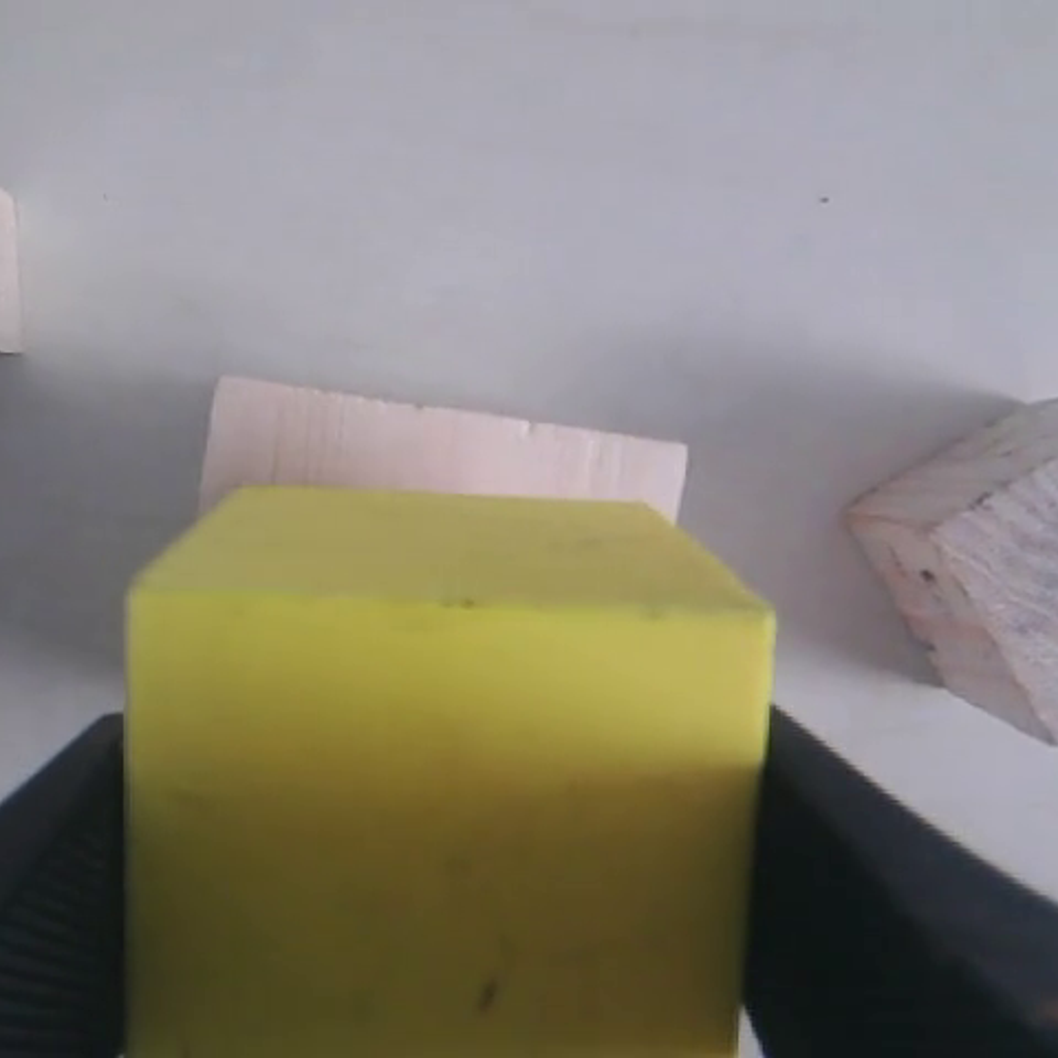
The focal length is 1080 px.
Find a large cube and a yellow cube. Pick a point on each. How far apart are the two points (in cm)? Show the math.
Large cube: pixel (435, 452), depth: about 18.0 cm
Yellow cube: pixel (446, 752), depth: about 9.4 cm
Gap in the image plane: about 2.9 cm
Depth gap = 18.0 - 9.4 = 8.6 cm
Total distance = sqrt(gap in the image plane^2 + depth gap^2) = sqrt(2.9^2 + 8.6^2) = 9.1 cm
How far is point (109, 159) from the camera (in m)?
0.261
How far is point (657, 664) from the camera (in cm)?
9.3
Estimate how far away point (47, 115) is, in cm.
26.1
